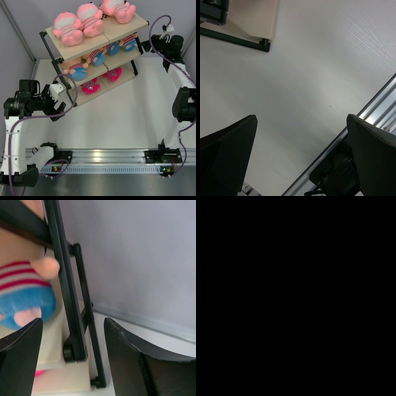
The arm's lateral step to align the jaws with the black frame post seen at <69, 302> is 5 mm to the left.
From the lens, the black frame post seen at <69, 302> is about 173 mm away.
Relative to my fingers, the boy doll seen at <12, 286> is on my left.
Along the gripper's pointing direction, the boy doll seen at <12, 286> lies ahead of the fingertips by 40 mm.
